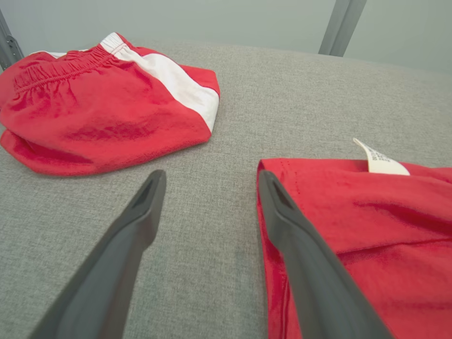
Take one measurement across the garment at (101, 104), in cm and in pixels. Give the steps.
Real size ~ 17.5 cm
Edge pixels: (7, 129), (215, 75)
Size in the image = sqrt((215 - 7)**2 + (129 - 75)**2) = 215 px
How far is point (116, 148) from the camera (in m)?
0.17
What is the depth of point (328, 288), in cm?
5.9
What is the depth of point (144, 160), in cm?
17.9
